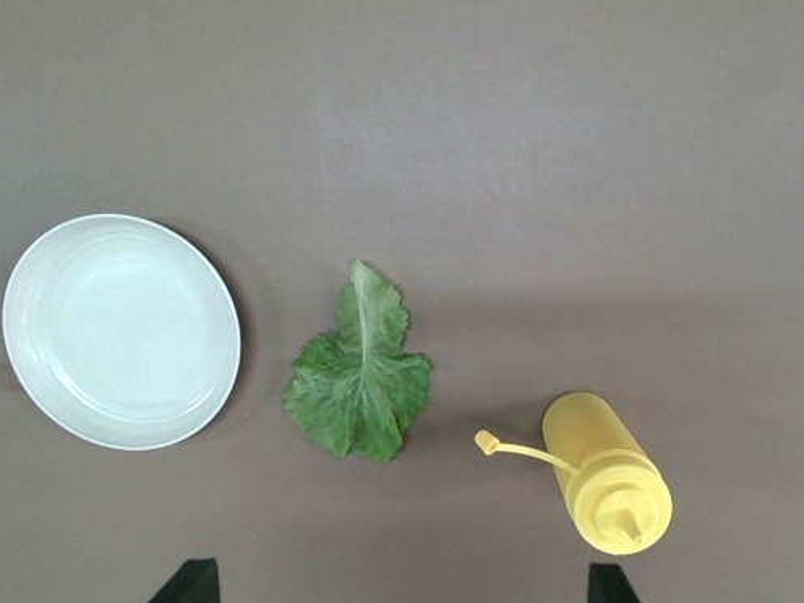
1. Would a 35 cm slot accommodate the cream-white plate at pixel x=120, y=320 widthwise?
Yep
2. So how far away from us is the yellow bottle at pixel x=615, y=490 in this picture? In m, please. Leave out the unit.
0.381
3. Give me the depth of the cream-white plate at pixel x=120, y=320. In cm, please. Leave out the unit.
53.3
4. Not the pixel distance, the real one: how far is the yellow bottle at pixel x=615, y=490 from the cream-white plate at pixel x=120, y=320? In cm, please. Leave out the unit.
42.6
